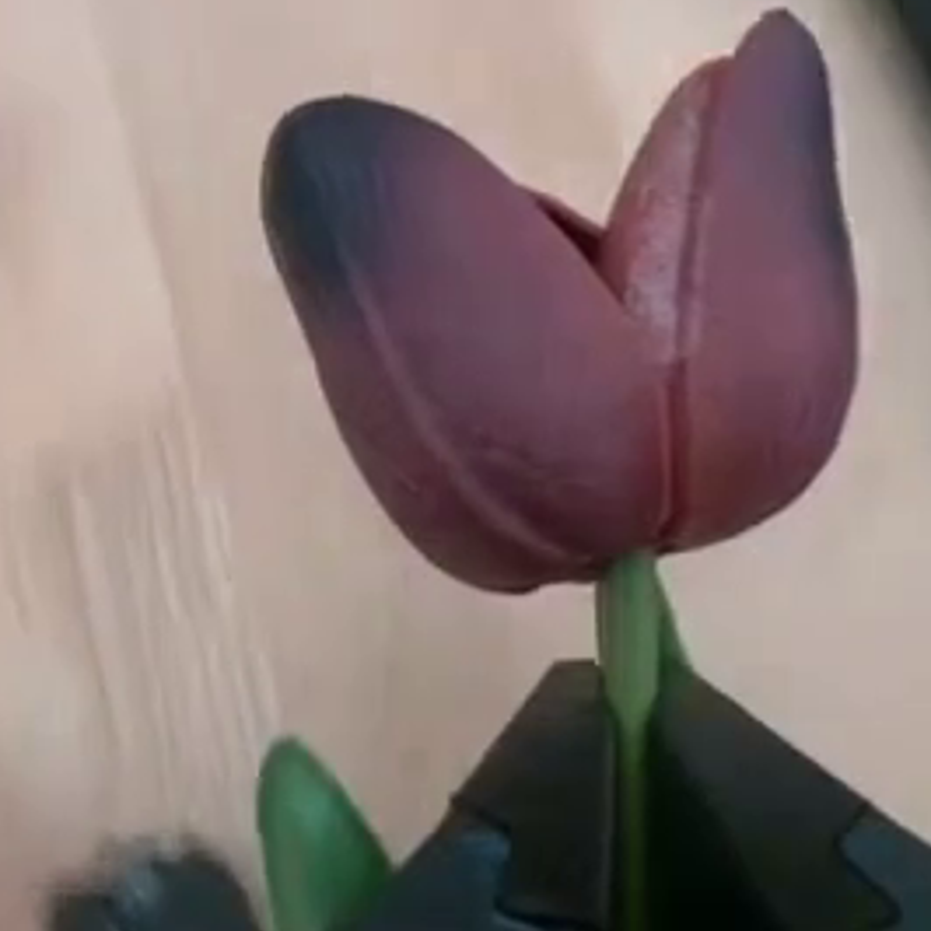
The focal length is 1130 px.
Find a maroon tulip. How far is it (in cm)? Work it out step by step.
Pixel: (586, 372)
Edge pixels: (317, 366), (850, 263)
Size in the image = √((850 − 317)² + (366 − 263)²) = 543 px
True size ≈ 4.7 cm
Depth = focal length × true size / size in the image = 1130 × 4.7 / 543 = 9.8 cm
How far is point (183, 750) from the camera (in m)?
0.190
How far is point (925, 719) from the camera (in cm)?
20.2
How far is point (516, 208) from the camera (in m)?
0.094
